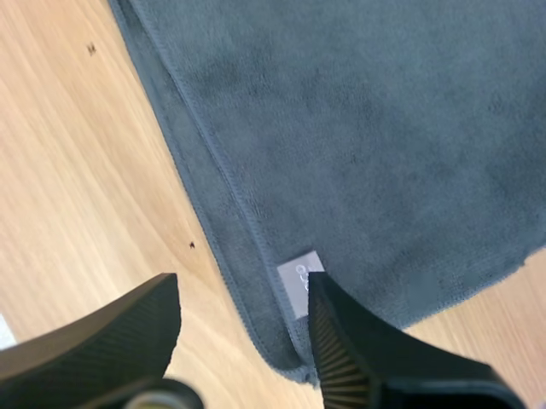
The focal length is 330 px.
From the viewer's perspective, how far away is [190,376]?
182 mm

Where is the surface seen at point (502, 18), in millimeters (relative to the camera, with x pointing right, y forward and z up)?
(157, 231, 131)

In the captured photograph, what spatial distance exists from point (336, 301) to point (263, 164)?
0.386 feet

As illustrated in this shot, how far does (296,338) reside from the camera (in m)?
0.184

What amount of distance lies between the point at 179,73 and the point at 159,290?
0.131m

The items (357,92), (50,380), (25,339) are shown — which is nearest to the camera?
(50,380)

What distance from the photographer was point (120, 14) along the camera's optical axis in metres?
0.178

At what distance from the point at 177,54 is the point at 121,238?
0.348 feet

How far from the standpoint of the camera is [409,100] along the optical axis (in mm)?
212

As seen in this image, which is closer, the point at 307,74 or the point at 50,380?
the point at 50,380

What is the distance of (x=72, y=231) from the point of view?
17.3 centimetres

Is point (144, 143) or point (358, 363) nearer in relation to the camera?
point (358, 363)

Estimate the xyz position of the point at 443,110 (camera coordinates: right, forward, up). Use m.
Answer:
(0.108, 0.218, 0.062)

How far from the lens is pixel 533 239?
0.214 m

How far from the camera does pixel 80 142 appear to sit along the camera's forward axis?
0.174 meters

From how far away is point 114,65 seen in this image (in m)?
0.179

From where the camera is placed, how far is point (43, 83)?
0.563 ft

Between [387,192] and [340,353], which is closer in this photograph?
[340,353]

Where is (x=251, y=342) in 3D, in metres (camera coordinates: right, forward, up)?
(-0.016, 0.189, -0.080)

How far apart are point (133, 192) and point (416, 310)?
0.179m

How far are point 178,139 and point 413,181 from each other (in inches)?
5.73

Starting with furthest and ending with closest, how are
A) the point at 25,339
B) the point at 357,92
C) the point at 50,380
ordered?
the point at 357,92
the point at 25,339
the point at 50,380

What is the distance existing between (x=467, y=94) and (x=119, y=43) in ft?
0.720
